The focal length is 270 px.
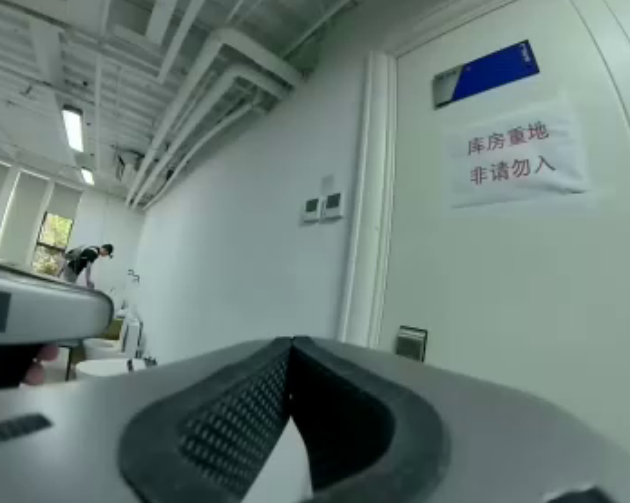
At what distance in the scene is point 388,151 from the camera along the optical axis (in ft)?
2.513

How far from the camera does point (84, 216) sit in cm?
375.4

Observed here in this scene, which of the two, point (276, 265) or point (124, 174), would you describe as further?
point (124, 174)

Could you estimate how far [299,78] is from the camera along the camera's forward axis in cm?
125.0

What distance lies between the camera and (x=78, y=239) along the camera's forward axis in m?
3.709

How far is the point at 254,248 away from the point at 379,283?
28.39 inches

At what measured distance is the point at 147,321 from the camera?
9.202 ft

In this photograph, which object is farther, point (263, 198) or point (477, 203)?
point (263, 198)

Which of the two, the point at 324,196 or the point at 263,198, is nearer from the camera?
the point at 324,196

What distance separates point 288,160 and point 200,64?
0.716 meters

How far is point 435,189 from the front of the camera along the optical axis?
0.637 metres

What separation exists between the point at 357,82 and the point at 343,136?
0.803 ft

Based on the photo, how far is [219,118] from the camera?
1902 millimetres

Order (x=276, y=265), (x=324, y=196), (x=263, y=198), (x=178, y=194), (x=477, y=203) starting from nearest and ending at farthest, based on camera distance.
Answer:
1. (x=477, y=203)
2. (x=324, y=196)
3. (x=276, y=265)
4. (x=263, y=198)
5. (x=178, y=194)

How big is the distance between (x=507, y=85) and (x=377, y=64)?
0.499 metres

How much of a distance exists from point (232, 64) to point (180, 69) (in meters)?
0.699

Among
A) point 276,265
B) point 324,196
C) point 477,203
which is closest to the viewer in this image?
point 477,203

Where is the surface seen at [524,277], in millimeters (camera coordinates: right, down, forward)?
(398, 61, 460)

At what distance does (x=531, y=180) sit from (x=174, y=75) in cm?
218.3

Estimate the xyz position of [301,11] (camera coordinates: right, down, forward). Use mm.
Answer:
(-56, -1250, 1104)

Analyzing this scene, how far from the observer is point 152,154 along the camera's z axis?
2344mm

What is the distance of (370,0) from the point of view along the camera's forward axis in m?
0.971

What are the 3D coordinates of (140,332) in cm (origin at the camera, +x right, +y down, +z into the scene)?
(-203.2, 100.8, 286.4)
